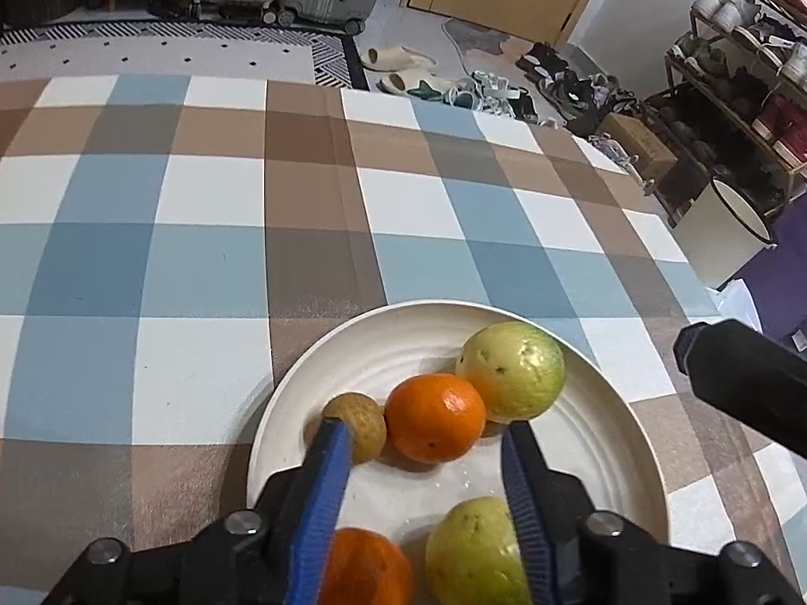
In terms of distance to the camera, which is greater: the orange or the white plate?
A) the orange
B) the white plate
B) the white plate
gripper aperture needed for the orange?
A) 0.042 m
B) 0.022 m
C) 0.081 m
A) 0.042 m
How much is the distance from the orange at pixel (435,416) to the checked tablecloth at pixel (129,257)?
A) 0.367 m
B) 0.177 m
B) 0.177 m
